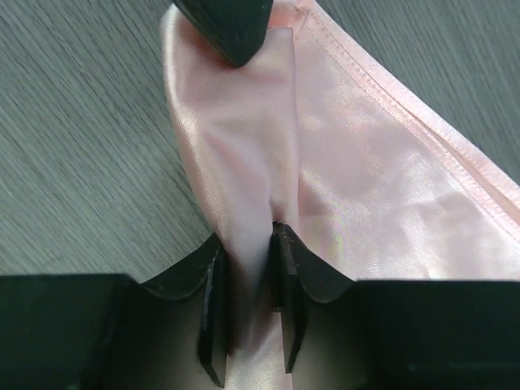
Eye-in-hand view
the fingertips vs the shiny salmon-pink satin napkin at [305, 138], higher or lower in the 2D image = lower
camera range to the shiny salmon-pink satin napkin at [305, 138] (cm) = 14.9
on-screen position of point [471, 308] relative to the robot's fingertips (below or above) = below
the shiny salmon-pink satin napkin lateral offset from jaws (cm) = right by 2.3
